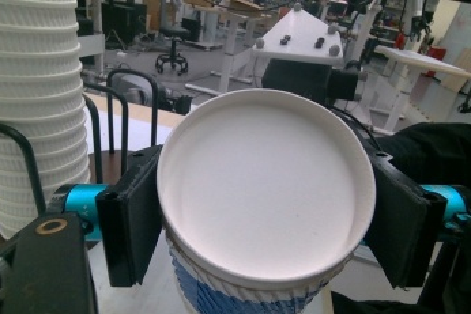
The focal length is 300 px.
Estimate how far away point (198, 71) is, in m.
3.402
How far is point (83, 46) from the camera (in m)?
2.308
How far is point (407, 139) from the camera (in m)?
0.330
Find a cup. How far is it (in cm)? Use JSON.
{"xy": [262, 197], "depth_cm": 8.6}
